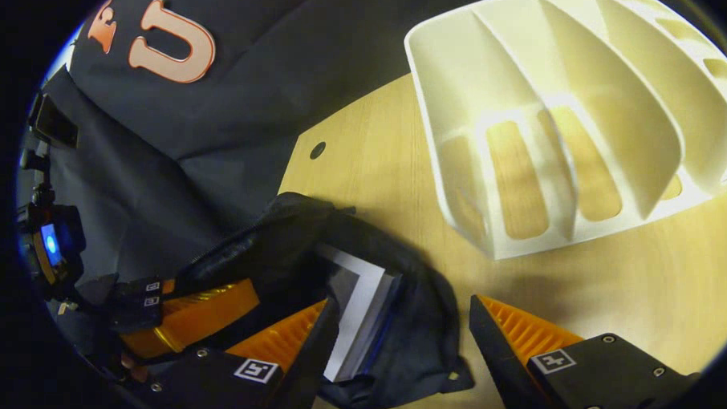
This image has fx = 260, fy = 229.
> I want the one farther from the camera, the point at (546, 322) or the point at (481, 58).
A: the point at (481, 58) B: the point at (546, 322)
A
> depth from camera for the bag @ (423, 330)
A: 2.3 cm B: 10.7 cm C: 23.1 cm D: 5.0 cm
C
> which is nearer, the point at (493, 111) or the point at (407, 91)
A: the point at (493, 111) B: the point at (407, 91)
A
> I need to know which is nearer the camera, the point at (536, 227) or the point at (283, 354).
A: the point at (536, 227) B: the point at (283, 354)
B
